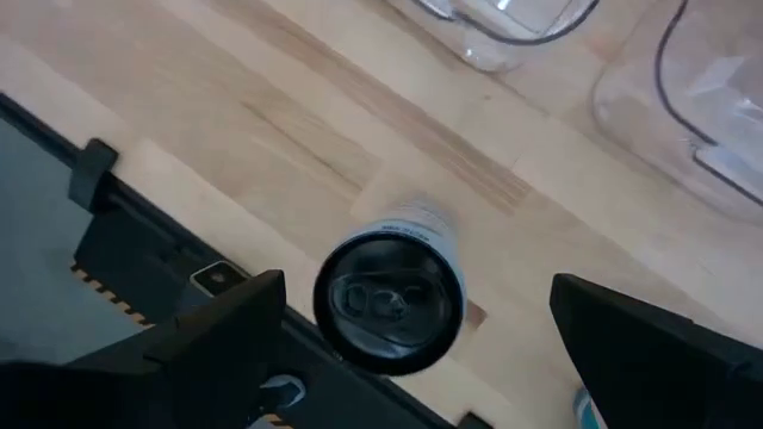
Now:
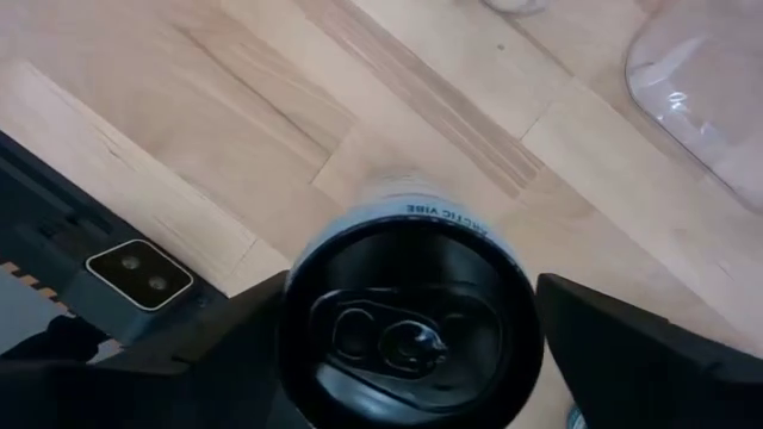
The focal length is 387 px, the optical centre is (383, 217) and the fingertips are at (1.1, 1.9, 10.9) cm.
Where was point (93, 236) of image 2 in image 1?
[192, 259]
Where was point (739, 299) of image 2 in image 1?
[723, 293]
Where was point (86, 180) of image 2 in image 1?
[185, 219]
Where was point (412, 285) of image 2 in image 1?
[387, 271]
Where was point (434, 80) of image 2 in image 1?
[436, 127]
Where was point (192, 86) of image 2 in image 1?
[256, 145]
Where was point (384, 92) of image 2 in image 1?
[398, 139]
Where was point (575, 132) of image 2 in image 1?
[555, 159]
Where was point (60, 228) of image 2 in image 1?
[170, 254]
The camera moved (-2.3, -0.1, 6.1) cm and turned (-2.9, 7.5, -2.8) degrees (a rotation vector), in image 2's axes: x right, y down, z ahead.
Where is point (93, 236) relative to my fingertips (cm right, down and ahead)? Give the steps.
Match in image 1: (192, 259)
Lens distortion: small, but the shift is too small to rely on once the turn is undone
Estimated depth: about 21.9 cm
Right of the camera: about -16.7 cm
Down from the camera: about 1.1 cm
Offset = (right, down, depth) - fingertips = (-16.7, 1.1, 21.9) - (1.1, 1.9, 10.9) = (-17.8, -0.8, 11.0) cm
Between the fingers? no
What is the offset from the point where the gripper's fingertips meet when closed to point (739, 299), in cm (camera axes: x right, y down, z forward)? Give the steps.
Match in image 1: (723, 293)
Lens distortion: small
Without the rotation = (723, 293) rotated by (2.9, -7.5, 2.8) degrees = (637, 280)
Shift in x = 637 - 739 = -102 px
Pixels from centre = 637 - 383 = 254 px
Depth = (focal length * move right - pixels from centre * move ahead) / shift = (387 * (-2.3) - 254 * 6.1) / (-102) = (-890.1 - 1549.4) / (-102) = -2439.5 / (-102) = 23.9 cm
Right of the camera: about 22.3 cm
Down from the camera: about 5.2 cm
Offset = (right, down, depth) - fingertips = (22.3, 5.2, 23.9) - (1.1, 1.9, 10.9) = (21.2, 3.3, 13.0) cm
Between the fingers? no
